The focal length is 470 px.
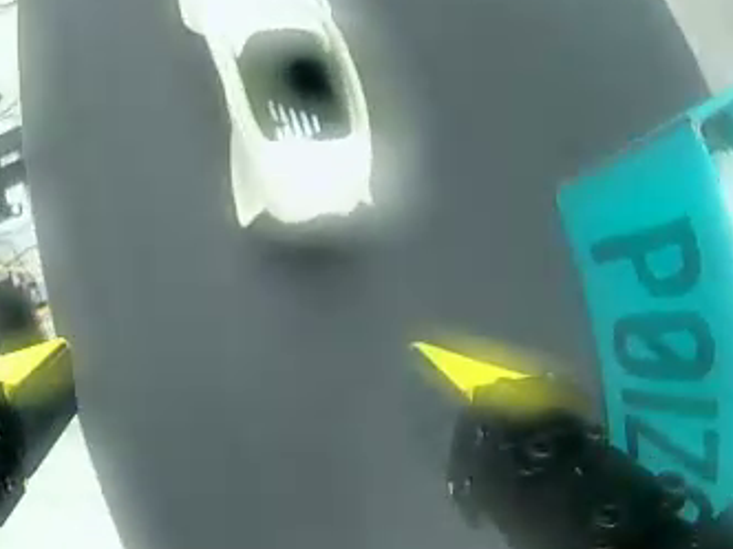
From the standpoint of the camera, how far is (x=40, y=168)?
279 mm

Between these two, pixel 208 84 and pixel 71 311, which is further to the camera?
pixel 208 84

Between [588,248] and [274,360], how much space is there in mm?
247

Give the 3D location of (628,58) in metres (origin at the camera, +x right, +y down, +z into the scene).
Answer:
(0.290, -0.199, 0.396)

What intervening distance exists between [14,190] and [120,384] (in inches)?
33.04

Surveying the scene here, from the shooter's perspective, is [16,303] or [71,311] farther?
[16,303]

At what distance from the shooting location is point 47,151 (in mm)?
280

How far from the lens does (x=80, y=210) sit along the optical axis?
0.931 feet

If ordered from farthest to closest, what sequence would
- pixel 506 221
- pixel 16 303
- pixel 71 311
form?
pixel 16 303 > pixel 506 221 > pixel 71 311

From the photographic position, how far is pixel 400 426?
321 mm

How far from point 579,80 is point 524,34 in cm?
6.8

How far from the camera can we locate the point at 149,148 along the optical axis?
11.67 inches

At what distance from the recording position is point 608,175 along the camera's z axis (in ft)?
0.96

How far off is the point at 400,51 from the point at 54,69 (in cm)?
28.5

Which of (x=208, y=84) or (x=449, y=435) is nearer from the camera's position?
(x=449, y=435)

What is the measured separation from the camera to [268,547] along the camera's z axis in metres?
0.30

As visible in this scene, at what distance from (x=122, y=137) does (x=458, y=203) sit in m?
0.25

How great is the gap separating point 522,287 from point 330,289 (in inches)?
5.84

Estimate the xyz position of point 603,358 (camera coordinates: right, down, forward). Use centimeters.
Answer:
(19.9, 7.6, 34.7)

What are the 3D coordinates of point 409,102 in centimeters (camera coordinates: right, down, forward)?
(3.7, -12.8, 33.9)

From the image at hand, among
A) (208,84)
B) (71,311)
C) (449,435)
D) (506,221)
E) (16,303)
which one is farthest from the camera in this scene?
(16,303)

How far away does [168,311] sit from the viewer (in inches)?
11.58

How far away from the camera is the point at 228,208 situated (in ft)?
1.00
